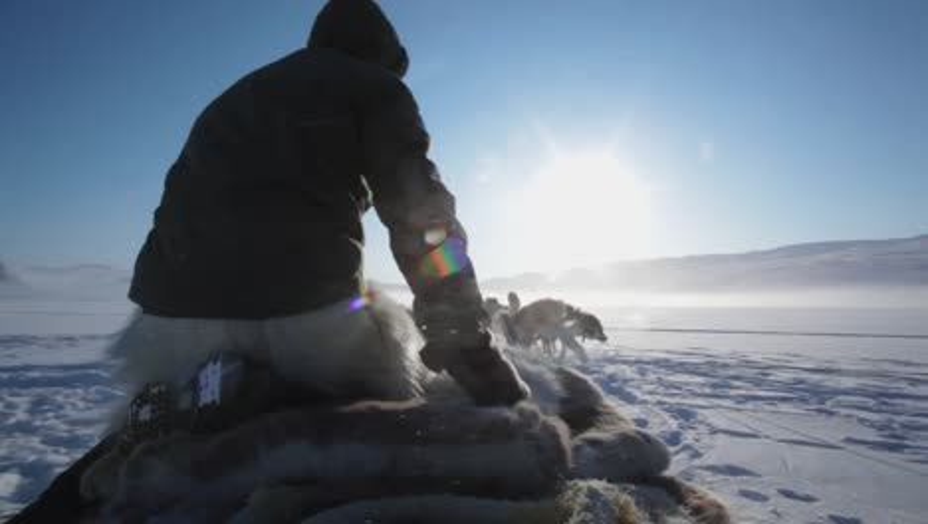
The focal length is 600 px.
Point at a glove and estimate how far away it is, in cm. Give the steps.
Pixel: (474, 366)
Edge pixels: (427, 334), (526, 397)
Apparent span = √((526 − 427)² + (397 − 334)²) = 117 px
Real span ≈ 22.1 cm
Distance = focal length × real span / apparent span = 600 × 22.1 / 117 = 113.3 cm
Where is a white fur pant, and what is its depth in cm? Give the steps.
Pixel: (286, 348)
Edge pixels: (112, 348), (417, 348)
Apparent span = 417 − 112 = 305 px
Real span ≈ 57.4 cm
Distance = focal length × real span / apparent span = 600 × 57.4 / 305 = 112.9 cm
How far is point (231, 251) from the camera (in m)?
1.08
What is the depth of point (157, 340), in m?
1.18
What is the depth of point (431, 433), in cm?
88.6
